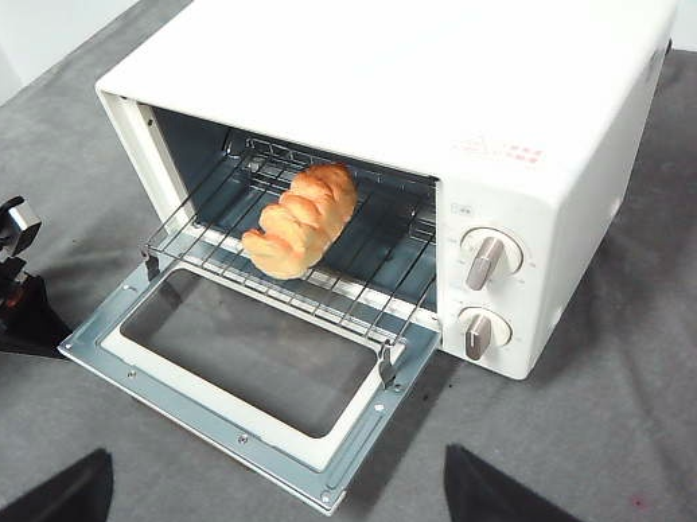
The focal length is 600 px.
State the up/down offset of the oven at <400, 81> from the gripper's pointing line in the gripper's frame.
=> up by 7.4 cm
The distance from the gripper fingertips to the bread at <300, 219> is what?
=> 34.5 cm
How far is the oven at <400, 81> from where the picture was taken?
=> 39.6 cm
Tell me whether the oven at <400, 81> is left or right of the end effector.
=> right
